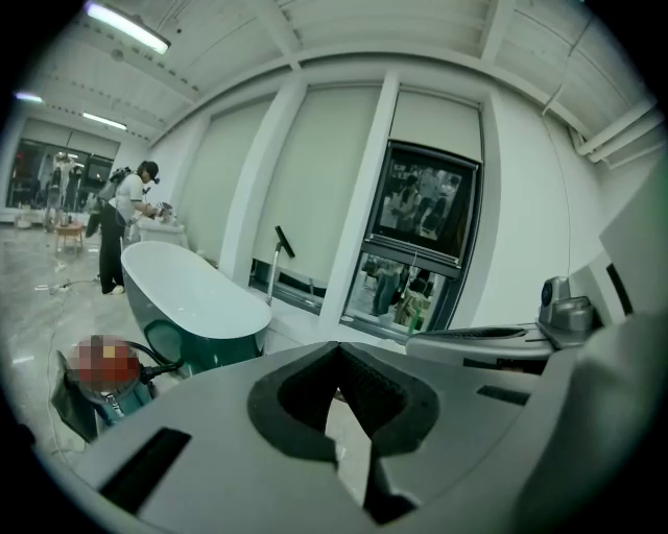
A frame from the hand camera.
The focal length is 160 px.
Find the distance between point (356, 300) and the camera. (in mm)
Somewhere near 1305 mm.
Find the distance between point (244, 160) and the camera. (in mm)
Somewhere near 1329 mm.
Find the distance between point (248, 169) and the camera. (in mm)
Somewhere near 1113 mm.
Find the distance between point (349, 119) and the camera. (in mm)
Somewhere near 1046 mm.
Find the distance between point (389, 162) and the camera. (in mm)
Somewhere near 1064 mm.
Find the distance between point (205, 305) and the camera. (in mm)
Somewhere near 1052 mm.
